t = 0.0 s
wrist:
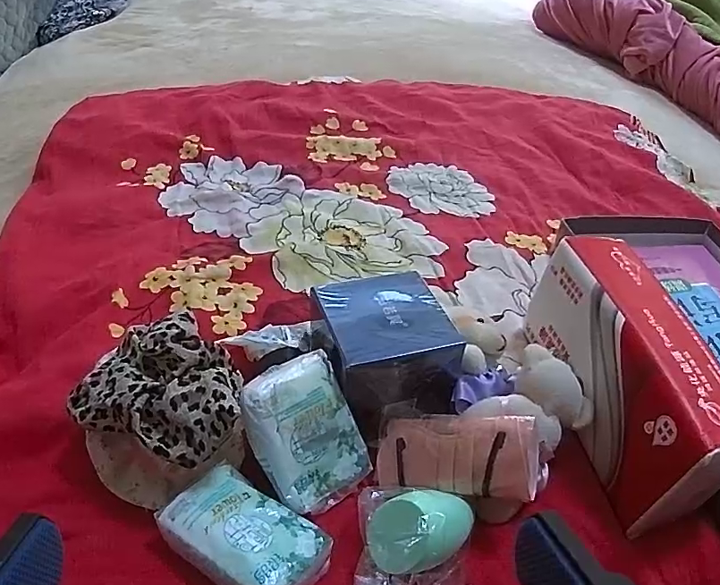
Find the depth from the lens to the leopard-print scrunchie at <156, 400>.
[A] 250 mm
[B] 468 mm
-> A
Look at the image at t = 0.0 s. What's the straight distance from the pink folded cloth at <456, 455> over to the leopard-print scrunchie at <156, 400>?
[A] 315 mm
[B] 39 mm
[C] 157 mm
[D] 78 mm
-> C
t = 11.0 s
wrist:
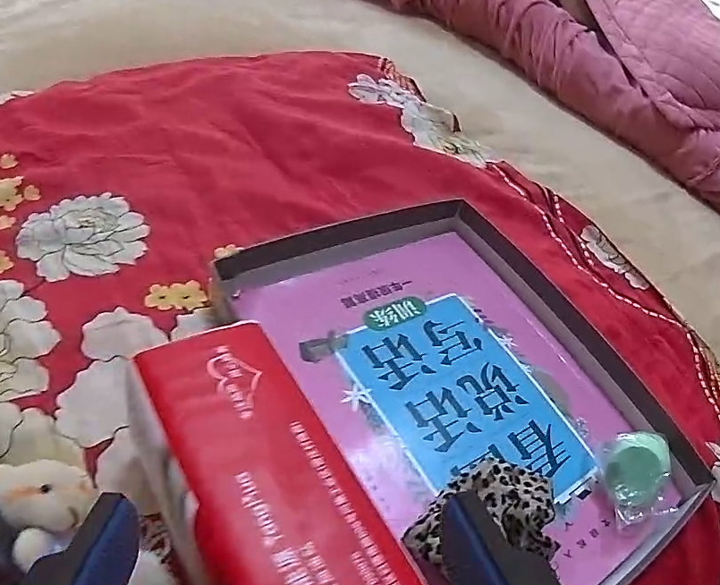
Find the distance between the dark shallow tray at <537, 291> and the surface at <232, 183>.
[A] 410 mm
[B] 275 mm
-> B
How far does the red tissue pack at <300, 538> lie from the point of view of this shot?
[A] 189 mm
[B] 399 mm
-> A
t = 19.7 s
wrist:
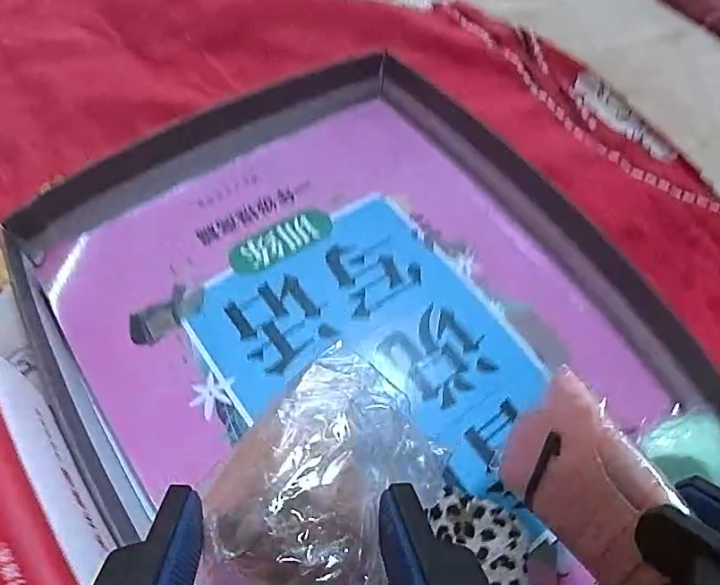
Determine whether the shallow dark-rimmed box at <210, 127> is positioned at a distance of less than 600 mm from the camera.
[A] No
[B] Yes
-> B
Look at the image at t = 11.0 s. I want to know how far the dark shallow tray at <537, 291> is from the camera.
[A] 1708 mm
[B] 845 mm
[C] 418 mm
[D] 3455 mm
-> C
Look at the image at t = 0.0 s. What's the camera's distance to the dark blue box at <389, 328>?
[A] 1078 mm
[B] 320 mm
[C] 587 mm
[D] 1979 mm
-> B
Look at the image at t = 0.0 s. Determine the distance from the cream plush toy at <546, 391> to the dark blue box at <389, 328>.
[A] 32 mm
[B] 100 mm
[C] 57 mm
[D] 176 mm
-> B
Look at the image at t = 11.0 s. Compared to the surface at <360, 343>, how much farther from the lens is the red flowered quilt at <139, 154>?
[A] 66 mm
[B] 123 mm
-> B
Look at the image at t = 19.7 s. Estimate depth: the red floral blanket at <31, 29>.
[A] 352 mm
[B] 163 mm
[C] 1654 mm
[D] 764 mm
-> A
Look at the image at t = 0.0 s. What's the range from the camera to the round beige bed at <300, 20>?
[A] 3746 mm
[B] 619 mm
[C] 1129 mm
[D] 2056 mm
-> C
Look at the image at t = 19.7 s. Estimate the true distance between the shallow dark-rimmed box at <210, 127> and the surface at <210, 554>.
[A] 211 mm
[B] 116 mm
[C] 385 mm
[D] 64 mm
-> A
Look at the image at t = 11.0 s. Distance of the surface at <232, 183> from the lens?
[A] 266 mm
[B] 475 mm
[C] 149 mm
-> B
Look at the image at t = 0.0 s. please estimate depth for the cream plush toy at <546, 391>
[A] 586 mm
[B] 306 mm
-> B
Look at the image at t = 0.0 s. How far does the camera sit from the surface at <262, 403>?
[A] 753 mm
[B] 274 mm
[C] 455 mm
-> B
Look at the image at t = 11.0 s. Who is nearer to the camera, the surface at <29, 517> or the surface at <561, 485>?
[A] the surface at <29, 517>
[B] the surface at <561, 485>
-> A
